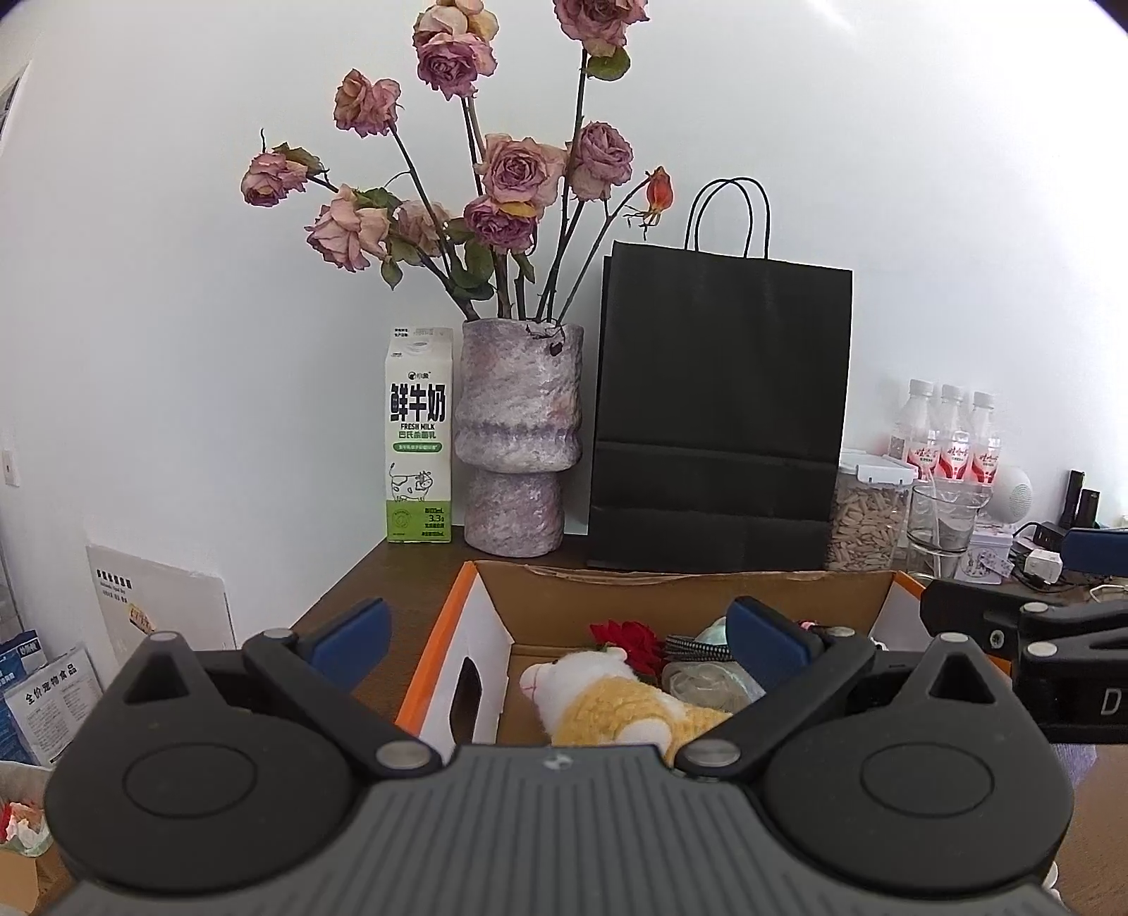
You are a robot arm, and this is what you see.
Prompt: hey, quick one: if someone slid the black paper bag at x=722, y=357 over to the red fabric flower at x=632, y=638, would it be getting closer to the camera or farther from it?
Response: Closer

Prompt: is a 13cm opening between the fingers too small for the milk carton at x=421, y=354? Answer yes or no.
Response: No

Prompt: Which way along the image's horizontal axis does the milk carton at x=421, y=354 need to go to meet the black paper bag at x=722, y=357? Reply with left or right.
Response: Right

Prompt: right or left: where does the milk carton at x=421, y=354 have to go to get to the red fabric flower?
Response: Right

